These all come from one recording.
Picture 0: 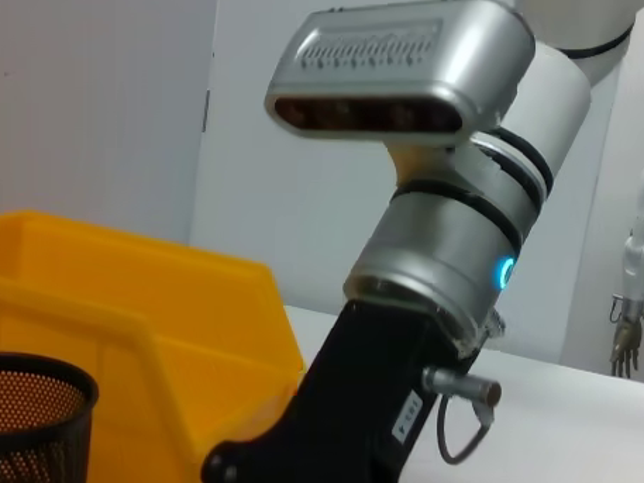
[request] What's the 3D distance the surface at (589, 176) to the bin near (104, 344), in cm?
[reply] 52.1cm
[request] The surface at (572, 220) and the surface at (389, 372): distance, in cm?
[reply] 52.7cm
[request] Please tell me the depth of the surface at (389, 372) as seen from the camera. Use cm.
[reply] 32.1cm
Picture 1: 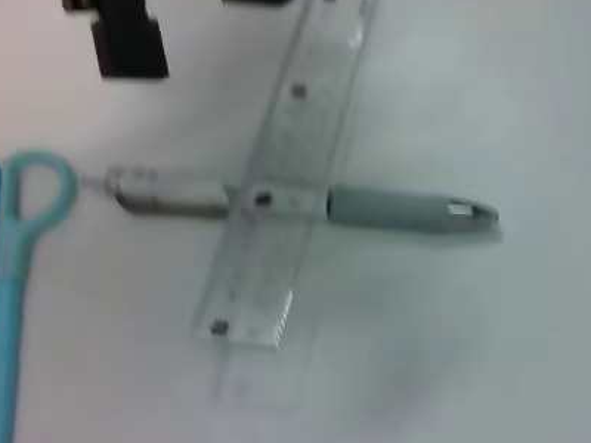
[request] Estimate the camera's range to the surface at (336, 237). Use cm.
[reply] 30.2cm
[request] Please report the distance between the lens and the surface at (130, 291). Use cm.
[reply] 31.2cm
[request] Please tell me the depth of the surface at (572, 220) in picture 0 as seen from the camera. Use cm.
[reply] 80.0cm
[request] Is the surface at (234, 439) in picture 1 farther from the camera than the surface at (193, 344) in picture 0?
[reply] no
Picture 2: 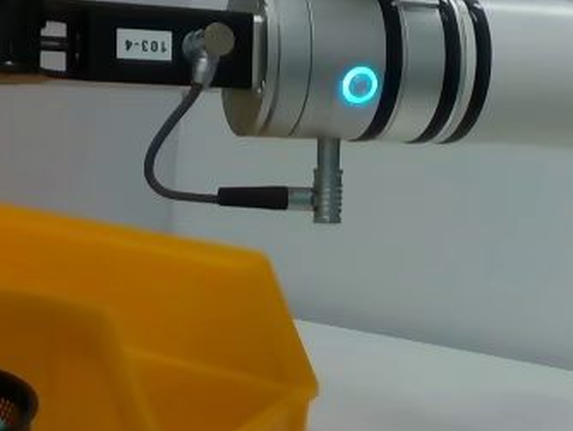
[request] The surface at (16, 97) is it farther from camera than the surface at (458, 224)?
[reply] no
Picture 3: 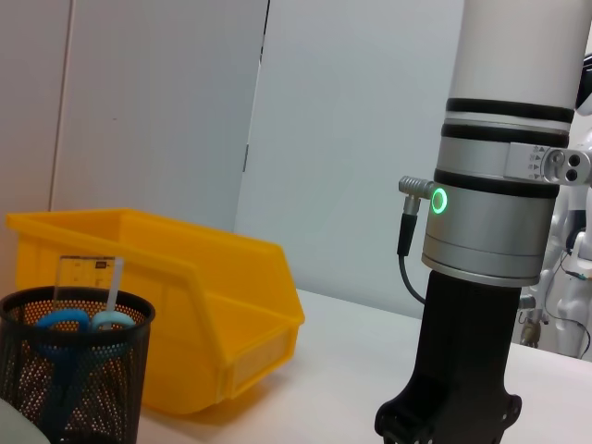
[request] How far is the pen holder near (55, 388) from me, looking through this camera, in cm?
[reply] 29.7cm
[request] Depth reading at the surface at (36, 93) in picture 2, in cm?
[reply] 68.2cm
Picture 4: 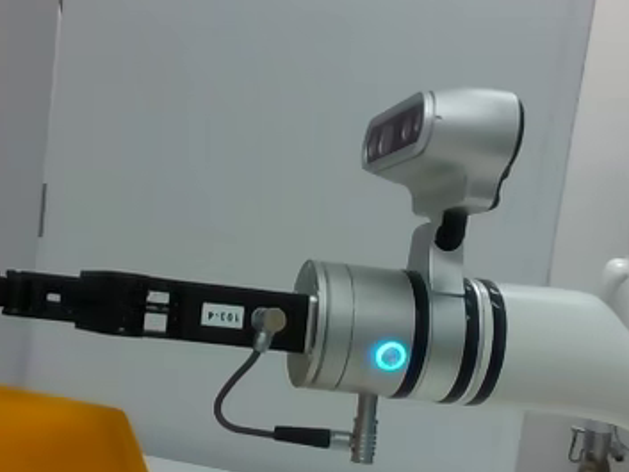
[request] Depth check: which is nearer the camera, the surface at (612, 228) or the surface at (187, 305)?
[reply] the surface at (187, 305)
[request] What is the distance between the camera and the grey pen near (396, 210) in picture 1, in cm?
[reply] 29.1cm
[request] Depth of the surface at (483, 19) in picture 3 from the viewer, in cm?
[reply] 25.1cm
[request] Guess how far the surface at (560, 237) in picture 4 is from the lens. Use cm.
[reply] 254.0cm
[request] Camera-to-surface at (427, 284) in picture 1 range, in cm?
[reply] 28.6cm
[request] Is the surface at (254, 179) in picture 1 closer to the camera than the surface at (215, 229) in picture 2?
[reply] yes
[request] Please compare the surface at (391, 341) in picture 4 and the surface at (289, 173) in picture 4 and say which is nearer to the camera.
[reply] the surface at (391, 341) in picture 4
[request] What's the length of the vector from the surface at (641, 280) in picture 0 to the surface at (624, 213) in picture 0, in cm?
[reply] 26.1cm
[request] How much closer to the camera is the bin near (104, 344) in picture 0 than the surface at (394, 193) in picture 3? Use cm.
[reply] 39.6cm
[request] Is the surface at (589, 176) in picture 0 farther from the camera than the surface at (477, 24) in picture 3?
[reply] yes
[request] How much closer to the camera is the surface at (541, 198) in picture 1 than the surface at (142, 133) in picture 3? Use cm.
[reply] 34.8cm
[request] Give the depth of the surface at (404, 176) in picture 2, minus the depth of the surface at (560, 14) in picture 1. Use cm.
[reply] 50.6cm
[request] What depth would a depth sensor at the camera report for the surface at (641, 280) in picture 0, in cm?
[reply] 228.0cm
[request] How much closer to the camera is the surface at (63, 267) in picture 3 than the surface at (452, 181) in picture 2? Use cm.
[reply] 54.3cm
